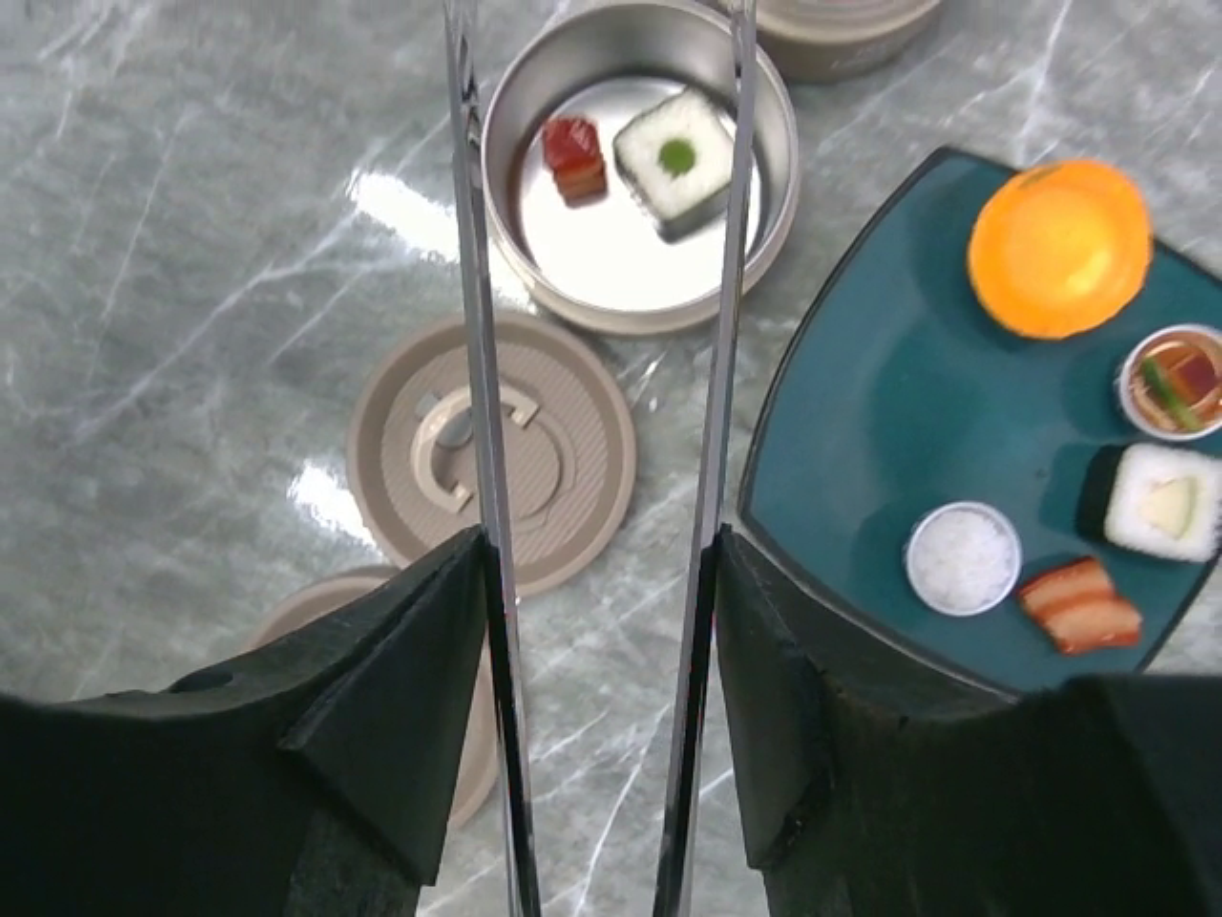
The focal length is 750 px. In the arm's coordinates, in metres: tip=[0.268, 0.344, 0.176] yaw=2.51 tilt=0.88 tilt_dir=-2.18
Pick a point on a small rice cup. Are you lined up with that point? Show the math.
Small rice cup: pixel (965, 549)
Where the gripper would land if it went straight down: (627, 504)
Offset right in the image ~ 0.126 m
Offset up in the image ~ -0.016 m
Image right, in the arm's axes = (cos(yaw), sin(yaw)) = (cos(2.51), sin(2.51)) = (-0.807, 0.590)
Image up, in the arm's axes = (-sin(yaw), cos(yaw)) = (-0.590, -0.807)
Move = offset right * image right + offset up * image up = 0.126 * (-0.807, 0.590) + (-0.016) * (-0.590, -0.807) = (-0.092, 0.087) m
New position = tip + move = (0.268, 0.344) + (-0.092, 0.087) = (0.176, 0.431) m
Length of the move = sqrt((-0.092)**2 + 0.087**2) = 0.127 m
Lined up (within 0.02 m)? 0.127 >= 0.02, so no
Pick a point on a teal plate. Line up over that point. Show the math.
Teal plate: pixel (905, 409)
Where the gripper would land if it went straight down: (627, 504)
Offset right in the image ~ 0.110 m
Offset up in the image ~ 0.037 m
Image right, in the arm's axes = (cos(yaw), sin(yaw)) = (cos(2.51), sin(2.51)) = (-0.807, 0.590)
Image up, in the arm's axes = (-sin(yaw), cos(yaw)) = (-0.590, -0.807)
Move = offset right * image right + offset up * image up = 0.110 * (-0.807, 0.590) + 0.037 * (-0.590, -0.807) = (-0.111, 0.035) m
New position = tip + move = (0.268, 0.344) + (-0.111, 0.035) = (0.157, 0.379) m
Length of the move = sqrt((-0.111)**2 + 0.035**2) = 0.116 m
Already lined up (within 0.02 m)? 0.116 >= 0.02, so no
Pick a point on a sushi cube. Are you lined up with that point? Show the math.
Sushi cube: pixel (676, 148)
Where the gripper would land if it went straight down: (627, 504)
Offset right in the image ~ 0.019 m
Offset up in the image ~ 0.134 m
Image right, in the arm's axes = (cos(yaw), sin(yaw)) = (cos(2.51), sin(2.51)) = (-0.807, 0.590)
Image up, in the arm's axes = (-sin(yaw), cos(yaw)) = (-0.590, -0.807)
Move = offset right * image right + offset up * image up = 0.019 * (-0.807, 0.590) + 0.134 * (-0.590, -0.807) = (-0.094, -0.097) m
New position = tip + move = (0.268, 0.344) + (-0.094, -0.097) = (0.174, 0.247) m
Length of the move = sqrt((-0.094)**2 + (-0.097)**2) = 0.135 m
Lined up (within 0.02 m)? 0.135 >= 0.02, so no
